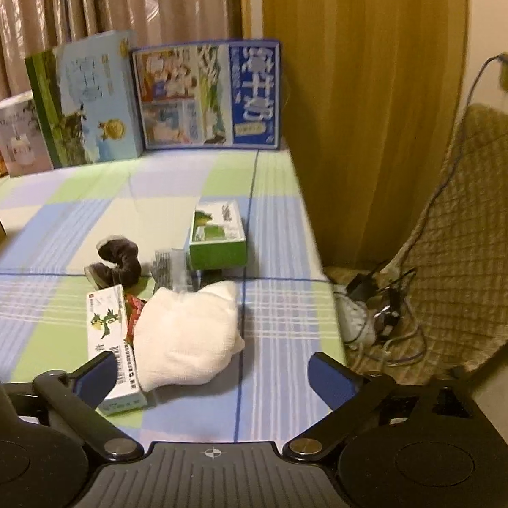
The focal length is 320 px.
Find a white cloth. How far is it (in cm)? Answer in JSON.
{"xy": [186, 335], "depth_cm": 24.4}
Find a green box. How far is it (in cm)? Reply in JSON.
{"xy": [217, 232], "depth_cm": 32.8}
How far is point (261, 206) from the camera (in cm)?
44.5
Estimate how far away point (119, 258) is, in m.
0.34
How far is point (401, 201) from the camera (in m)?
0.75
